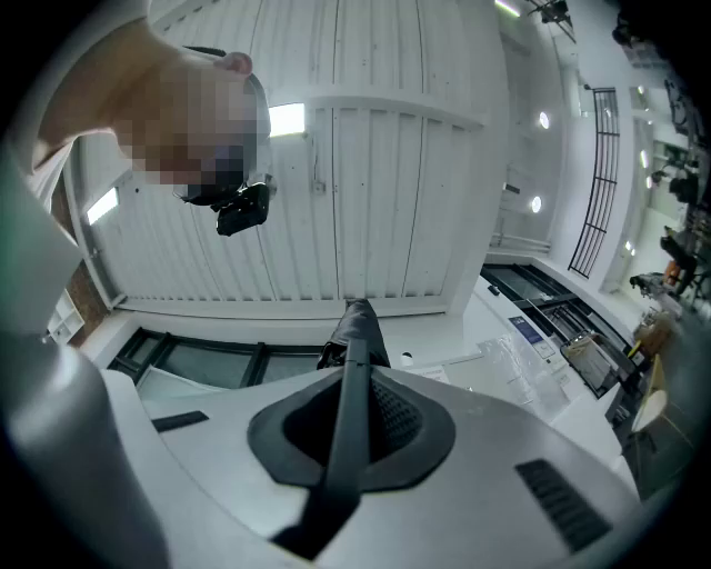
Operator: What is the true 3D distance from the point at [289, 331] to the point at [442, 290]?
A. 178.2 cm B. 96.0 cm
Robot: A
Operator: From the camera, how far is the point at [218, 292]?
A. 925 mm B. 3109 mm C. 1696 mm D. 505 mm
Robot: C
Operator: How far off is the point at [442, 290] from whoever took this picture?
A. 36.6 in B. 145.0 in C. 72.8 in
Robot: C
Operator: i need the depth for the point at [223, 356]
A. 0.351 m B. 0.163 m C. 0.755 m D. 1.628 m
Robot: D
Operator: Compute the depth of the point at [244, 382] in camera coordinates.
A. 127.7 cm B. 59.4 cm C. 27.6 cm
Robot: A
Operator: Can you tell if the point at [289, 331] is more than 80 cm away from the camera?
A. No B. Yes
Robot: B
